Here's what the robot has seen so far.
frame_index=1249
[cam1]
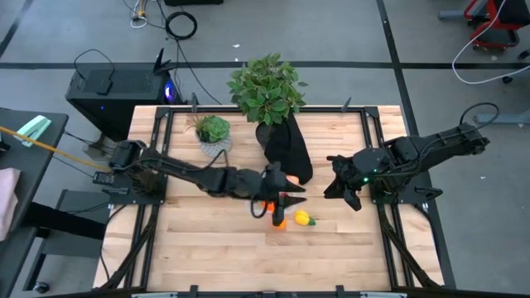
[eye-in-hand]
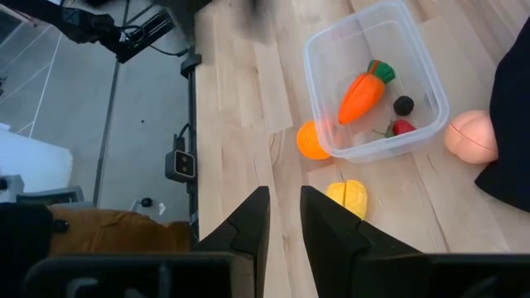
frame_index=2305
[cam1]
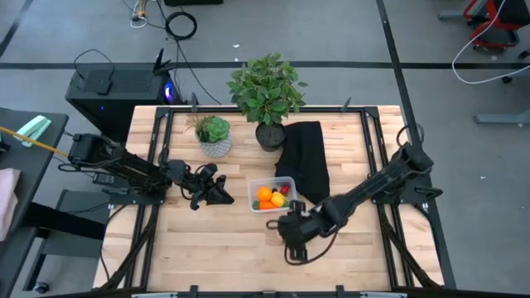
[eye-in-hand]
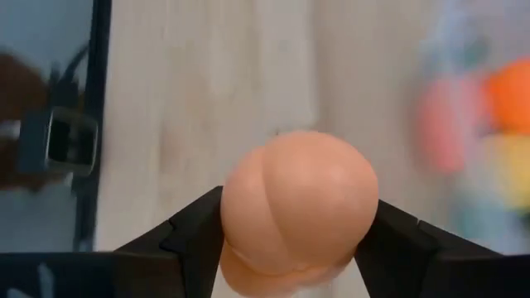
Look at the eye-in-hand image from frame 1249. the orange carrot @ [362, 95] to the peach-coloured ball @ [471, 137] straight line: 0.124m
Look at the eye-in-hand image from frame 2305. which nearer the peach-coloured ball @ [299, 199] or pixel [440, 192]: the peach-coloured ball @ [299, 199]
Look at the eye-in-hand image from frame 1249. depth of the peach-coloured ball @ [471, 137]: 0.254m
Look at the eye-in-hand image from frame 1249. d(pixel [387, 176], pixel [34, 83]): 5.218m
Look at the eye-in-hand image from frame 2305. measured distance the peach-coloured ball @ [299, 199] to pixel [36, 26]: 0.339m
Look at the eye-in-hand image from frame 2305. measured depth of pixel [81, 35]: 0.262m
